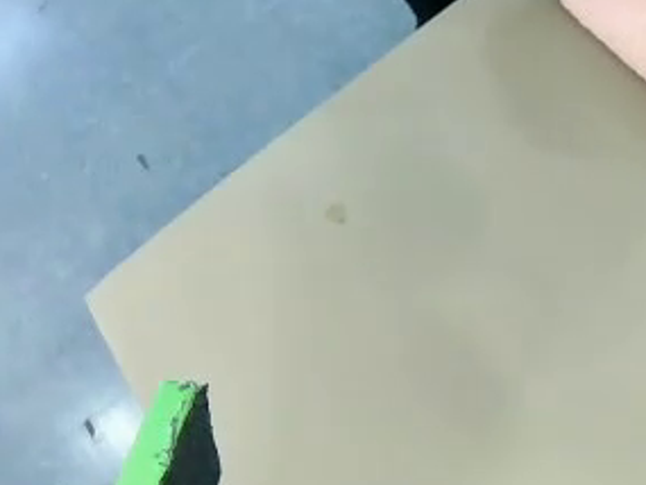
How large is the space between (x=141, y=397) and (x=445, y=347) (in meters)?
0.291

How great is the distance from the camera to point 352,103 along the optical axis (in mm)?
775

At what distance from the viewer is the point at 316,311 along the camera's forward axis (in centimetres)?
73.4

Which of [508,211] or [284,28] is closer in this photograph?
[508,211]

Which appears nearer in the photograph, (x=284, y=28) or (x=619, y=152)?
(x=619, y=152)

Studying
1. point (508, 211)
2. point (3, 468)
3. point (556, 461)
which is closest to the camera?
point (556, 461)

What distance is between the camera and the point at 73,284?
1874mm

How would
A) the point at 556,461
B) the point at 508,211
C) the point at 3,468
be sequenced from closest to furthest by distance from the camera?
the point at 556,461, the point at 508,211, the point at 3,468

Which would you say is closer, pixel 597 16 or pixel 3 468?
pixel 597 16

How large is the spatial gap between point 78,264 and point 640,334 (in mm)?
1500

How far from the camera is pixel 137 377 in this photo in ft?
2.529

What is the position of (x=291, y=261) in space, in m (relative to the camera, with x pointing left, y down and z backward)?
(0.029, 0.018, -0.753)

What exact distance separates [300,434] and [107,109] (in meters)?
1.442

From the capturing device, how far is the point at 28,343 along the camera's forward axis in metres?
1.880

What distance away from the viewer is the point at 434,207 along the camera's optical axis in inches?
28.46

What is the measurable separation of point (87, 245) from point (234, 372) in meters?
1.244

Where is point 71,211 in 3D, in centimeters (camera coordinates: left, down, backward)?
(60.8, -6.5, -192.8)

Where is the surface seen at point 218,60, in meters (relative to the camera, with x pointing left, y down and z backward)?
(0.252, -0.423, -1.899)

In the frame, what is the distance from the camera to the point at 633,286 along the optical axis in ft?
2.136

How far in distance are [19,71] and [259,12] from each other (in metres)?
0.713

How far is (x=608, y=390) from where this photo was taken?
2.090 feet

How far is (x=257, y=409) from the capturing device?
728 mm

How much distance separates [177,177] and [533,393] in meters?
1.322
